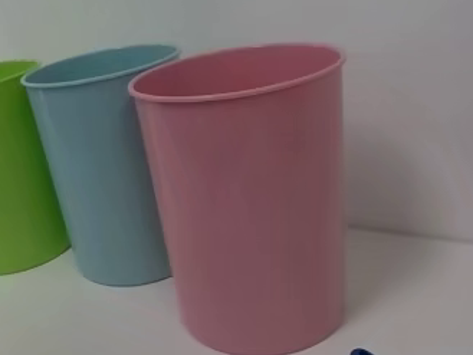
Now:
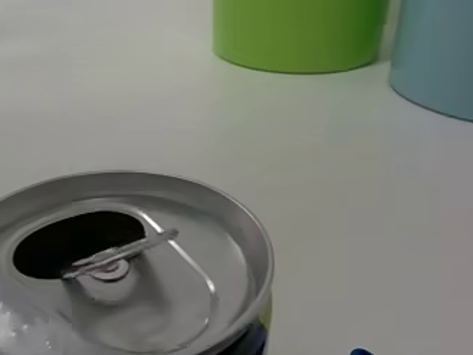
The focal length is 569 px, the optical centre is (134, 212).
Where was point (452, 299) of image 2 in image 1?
out of view
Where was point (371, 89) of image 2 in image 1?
[64, 275]
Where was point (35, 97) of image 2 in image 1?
out of view
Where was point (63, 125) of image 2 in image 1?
out of view
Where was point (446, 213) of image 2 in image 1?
out of view
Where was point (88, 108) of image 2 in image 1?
out of view
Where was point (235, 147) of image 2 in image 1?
out of view
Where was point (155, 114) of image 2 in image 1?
out of view
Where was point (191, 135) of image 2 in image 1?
out of view
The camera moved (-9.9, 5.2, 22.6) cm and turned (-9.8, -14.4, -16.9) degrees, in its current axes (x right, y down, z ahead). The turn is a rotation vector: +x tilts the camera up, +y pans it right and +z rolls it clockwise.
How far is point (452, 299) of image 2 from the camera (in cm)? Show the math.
In image 1: out of view, so can't triangulate
Depth ≈ 22.6 cm
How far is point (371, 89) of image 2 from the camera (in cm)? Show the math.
In image 1: (64, 275)
Lens distortion: small
Corrected for the turn = (64, 275) rotated by (9.8, 14.4, 16.9) degrees = (205, 176)
Disparity in x = 205 - 371 = -166 px
Pixels from centre = 205 - 134 = 71 px
Depth = (focal length · move right - pixels from centre · move ahead) / disparity = (569 · (-9.9) - 71 · 22.6) / (-166) = (-5633.1 - 1604.6) / (-166) = -7237.7 / (-166) = 43.6 cm
